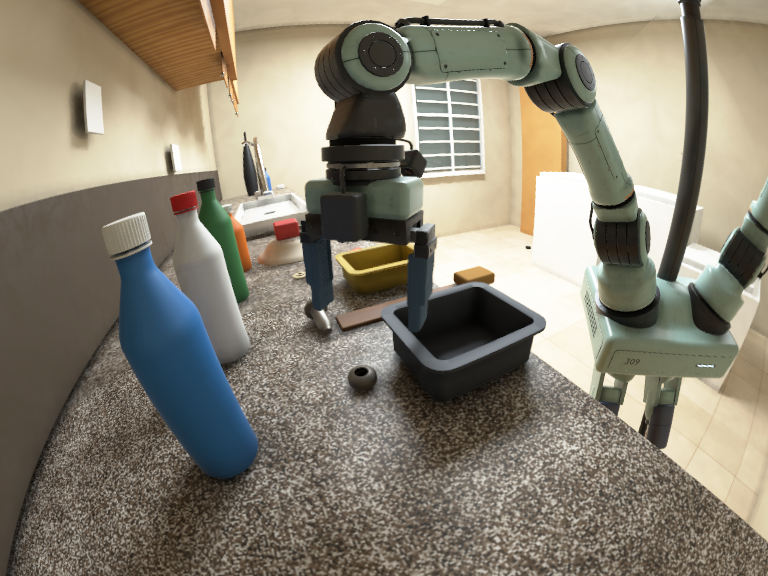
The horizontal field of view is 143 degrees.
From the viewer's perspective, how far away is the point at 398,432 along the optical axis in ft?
0.844

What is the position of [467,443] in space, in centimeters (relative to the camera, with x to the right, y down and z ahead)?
(7.2, 13.5, 23.7)

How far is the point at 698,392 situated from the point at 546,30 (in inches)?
151.51

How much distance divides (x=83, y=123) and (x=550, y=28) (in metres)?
4.123

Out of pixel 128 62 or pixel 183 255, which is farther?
pixel 128 62

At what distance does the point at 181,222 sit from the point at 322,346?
234 mm

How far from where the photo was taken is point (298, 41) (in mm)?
2382

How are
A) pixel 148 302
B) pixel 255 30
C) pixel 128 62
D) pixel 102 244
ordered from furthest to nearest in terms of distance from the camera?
1. pixel 255 30
2. pixel 128 62
3. pixel 102 244
4. pixel 148 302

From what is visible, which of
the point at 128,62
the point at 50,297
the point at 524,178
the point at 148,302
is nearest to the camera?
the point at 148,302

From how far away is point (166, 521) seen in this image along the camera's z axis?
15.9cm

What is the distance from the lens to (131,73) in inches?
24.27

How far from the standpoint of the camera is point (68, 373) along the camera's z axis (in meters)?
0.278

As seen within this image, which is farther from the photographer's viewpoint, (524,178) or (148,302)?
(524,178)

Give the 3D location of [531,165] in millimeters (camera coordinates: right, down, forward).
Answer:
(1888, -1568, 3430)

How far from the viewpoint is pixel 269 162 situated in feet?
9.206

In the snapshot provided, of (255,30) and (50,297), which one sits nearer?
(50,297)

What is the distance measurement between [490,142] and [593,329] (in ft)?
12.709

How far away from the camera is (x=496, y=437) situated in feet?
0.781

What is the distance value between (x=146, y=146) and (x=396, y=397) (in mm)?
1219

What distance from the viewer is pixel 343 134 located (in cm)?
20.9

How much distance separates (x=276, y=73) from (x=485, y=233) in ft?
10.577

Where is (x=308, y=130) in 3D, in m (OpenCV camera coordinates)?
(-0.777, -1.621, 2.830)

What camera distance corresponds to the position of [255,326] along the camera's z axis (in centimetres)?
44.6
